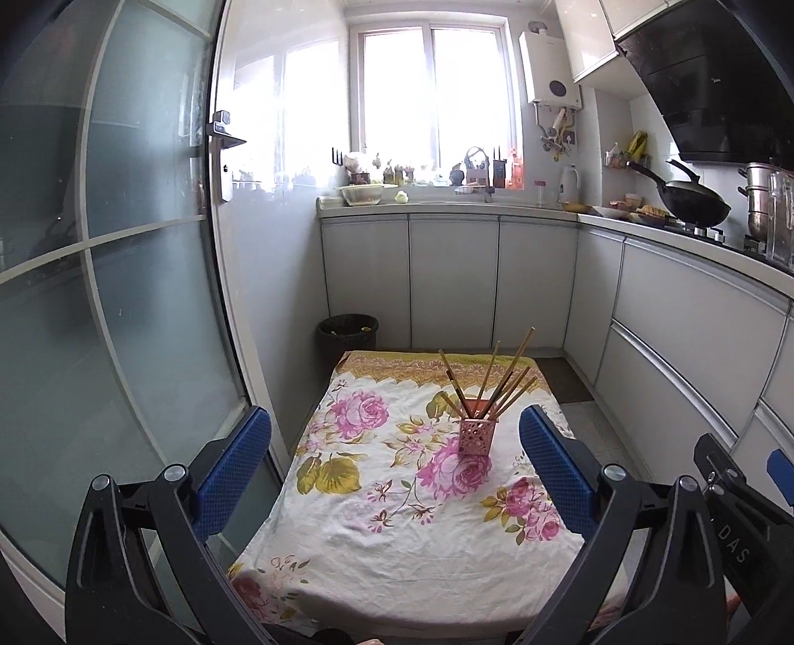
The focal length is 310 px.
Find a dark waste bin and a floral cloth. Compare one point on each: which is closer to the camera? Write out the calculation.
Dark waste bin: at (332, 339), depth: about 119.7 cm
Floral cloth: at (387, 534), depth: about 41.8 cm
Compare the depths: 41.8 < 119.7
Closer to the camera: floral cloth
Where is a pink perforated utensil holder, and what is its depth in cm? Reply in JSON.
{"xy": [475, 435], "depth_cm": 56.4}
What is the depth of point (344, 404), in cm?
75.0
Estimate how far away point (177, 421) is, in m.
0.357
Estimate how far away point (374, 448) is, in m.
0.614
